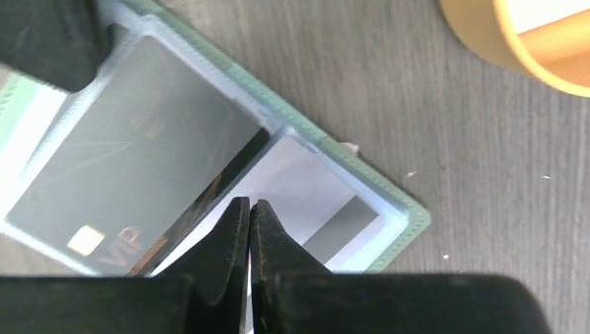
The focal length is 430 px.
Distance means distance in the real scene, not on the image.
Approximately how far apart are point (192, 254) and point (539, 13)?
130 mm

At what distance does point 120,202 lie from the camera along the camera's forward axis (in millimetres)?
145

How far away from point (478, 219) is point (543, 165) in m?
0.033

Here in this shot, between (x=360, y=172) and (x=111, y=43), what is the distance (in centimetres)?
10.0

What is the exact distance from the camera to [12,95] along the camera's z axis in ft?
0.460

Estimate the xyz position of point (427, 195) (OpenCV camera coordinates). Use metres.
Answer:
(0.053, 0.011, 0.177)

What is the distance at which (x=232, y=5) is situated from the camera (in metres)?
0.139

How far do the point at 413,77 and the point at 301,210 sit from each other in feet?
0.206

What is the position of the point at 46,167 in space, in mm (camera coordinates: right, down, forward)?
(-83, 0, 135)

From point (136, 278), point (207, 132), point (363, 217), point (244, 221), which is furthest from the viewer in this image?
point (363, 217)

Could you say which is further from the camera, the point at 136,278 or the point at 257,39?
the point at 257,39

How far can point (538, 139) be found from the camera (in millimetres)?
172

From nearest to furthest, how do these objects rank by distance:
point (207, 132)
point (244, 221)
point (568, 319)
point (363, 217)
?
point (244, 221), point (207, 132), point (363, 217), point (568, 319)

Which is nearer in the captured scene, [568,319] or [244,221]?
[244,221]

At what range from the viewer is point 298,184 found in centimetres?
15.4

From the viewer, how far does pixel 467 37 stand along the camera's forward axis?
136 millimetres

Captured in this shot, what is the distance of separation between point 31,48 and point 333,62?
95mm

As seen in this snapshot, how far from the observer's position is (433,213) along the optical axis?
0.180 metres

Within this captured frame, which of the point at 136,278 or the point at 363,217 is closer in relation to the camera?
the point at 136,278

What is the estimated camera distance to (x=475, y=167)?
174 millimetres

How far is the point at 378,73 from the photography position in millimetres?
154

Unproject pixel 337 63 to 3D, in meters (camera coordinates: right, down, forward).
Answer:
(0.015, -0.037, 0.151)

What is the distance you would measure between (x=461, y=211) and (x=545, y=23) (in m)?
0.077
